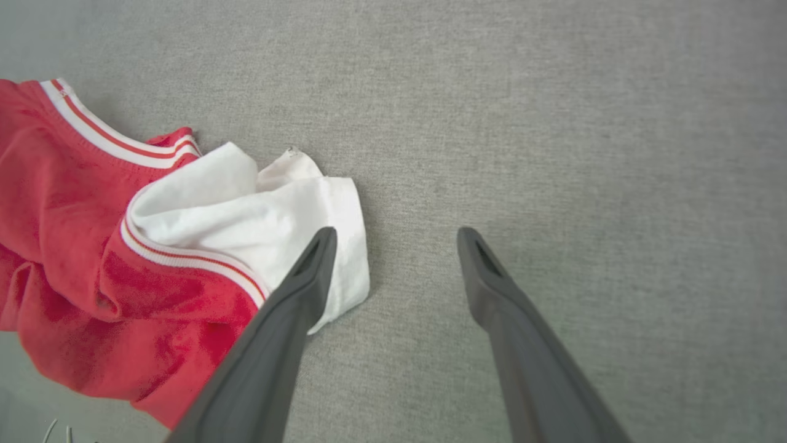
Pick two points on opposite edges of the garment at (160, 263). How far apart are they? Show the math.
Actual size ≈ 14.7 cm
Edge pixels: (120, 398), (196, 146)
Size in the image = √((196 - 120)² + (398 - 146)²) = 263 px
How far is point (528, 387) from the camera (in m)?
0.063
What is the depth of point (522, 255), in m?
0.138
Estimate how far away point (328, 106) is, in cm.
17.6
